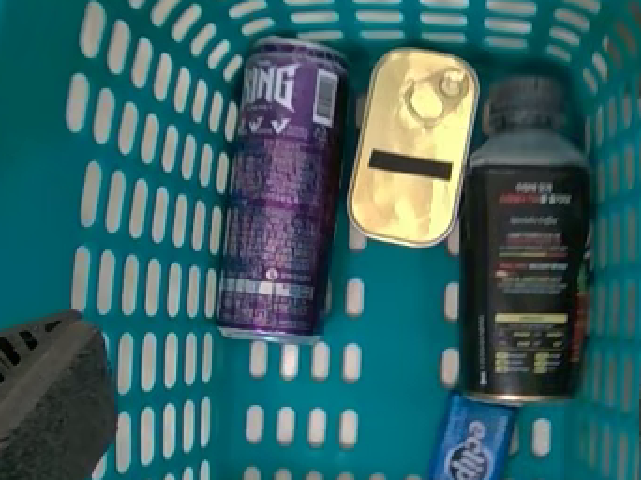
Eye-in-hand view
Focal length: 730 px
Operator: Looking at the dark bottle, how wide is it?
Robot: 0.063 metres
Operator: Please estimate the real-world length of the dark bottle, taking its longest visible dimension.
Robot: 0.167 metres
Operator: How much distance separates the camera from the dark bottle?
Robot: 0.356 metres
